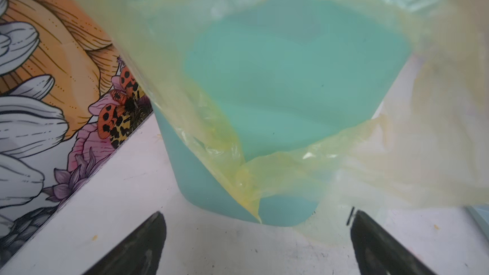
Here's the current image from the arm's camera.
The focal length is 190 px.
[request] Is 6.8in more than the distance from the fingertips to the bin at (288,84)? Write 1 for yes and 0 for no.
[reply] 1
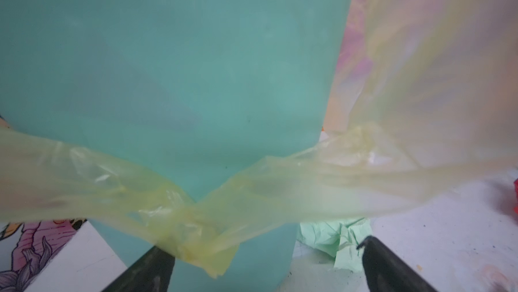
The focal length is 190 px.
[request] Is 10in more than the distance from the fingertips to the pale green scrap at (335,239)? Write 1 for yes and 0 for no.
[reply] 1
